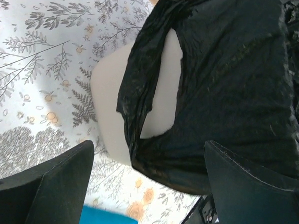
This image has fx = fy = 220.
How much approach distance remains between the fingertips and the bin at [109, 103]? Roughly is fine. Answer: Roughly 5 in.
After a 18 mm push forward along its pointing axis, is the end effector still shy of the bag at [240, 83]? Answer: yep
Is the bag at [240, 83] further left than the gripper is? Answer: nope
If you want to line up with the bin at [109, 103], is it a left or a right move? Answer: Left, as far as I can tell.
